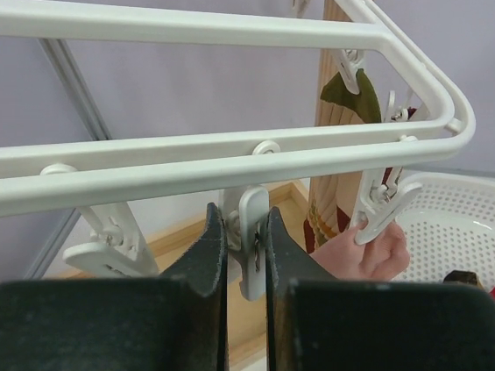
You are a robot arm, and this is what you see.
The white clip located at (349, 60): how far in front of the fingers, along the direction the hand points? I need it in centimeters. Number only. 15.7
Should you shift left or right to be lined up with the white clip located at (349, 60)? right
